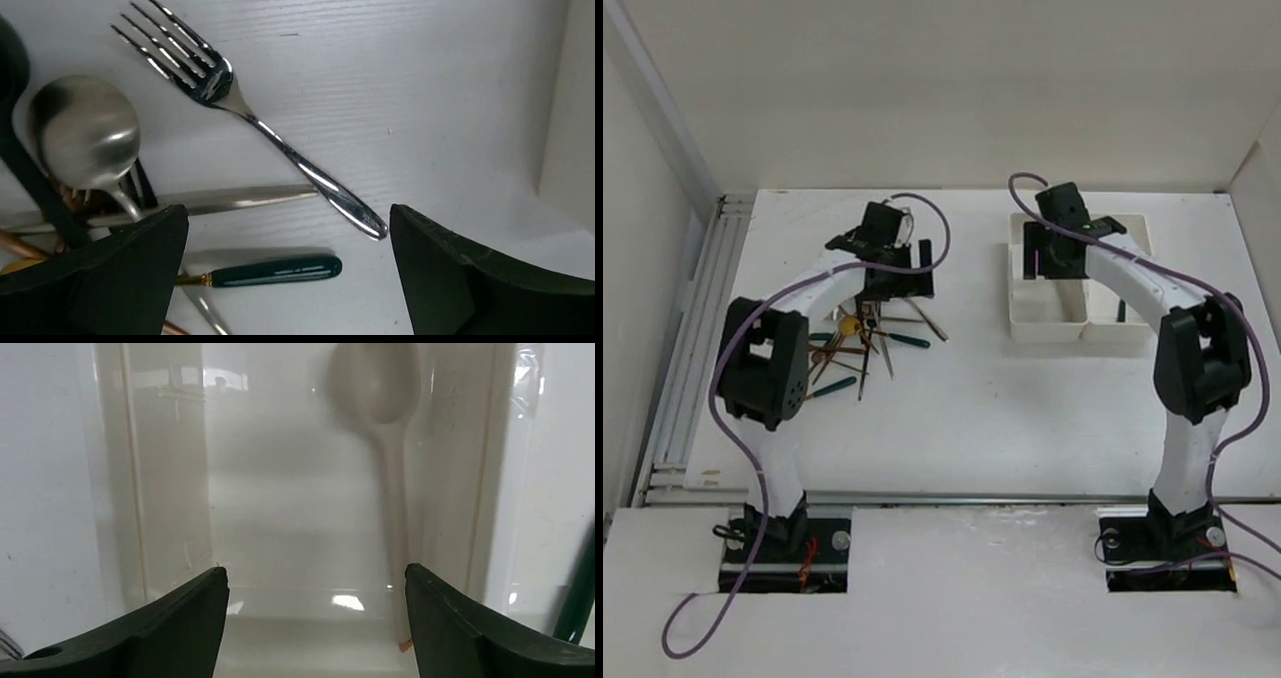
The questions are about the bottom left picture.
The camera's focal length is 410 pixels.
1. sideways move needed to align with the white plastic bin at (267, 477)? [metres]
Left by 0.029 metres
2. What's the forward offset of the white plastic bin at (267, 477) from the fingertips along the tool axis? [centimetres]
Approximately 8.1 centimetres
